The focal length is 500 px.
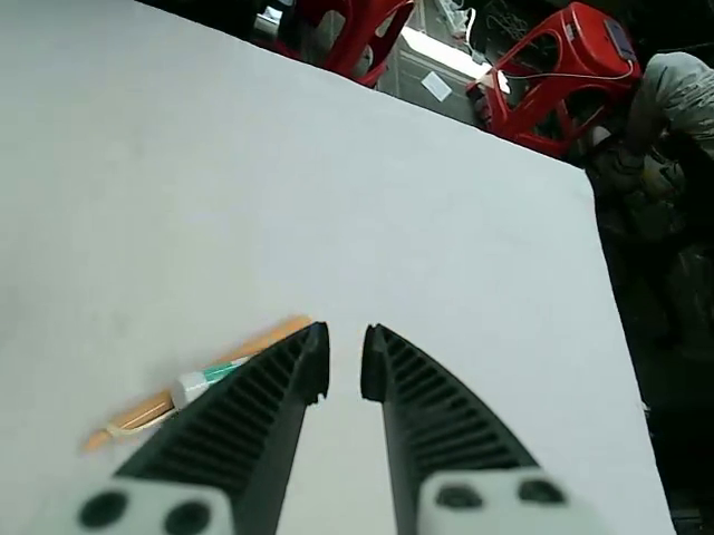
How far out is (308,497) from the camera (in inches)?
11.14

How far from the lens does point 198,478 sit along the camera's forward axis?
8.2 centimetres

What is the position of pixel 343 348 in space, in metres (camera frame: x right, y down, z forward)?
(-0.016, 0.053, 0.331)

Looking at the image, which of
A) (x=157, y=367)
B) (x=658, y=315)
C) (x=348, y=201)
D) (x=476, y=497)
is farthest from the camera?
(x=658, y=315)

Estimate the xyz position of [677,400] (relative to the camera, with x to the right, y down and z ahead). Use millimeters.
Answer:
(921, 395, 1500)

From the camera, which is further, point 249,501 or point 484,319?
point 484,319

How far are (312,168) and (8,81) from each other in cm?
19.6

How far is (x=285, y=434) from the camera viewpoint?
0.102m

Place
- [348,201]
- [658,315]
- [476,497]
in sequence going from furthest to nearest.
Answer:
1. [658,315]
2. [348,201]
3. [476,497]

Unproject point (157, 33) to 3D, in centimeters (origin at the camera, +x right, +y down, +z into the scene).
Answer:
(-15.3, -17.0, 36.8)

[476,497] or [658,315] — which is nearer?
[476,497]

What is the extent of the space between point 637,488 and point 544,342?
130mm

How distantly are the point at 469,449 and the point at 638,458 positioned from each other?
1.294 ft

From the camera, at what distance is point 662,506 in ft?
1.303

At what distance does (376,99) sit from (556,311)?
0.790 ft

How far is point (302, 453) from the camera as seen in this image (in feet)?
0.957

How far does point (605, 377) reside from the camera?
0.427m

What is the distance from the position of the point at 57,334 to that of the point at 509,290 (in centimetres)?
32.1

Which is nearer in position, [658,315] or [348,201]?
[348,201]

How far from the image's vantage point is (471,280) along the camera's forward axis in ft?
1.331

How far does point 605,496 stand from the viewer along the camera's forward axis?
37.6 cm

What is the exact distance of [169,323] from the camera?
0.288 m

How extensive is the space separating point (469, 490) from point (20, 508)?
239 mm
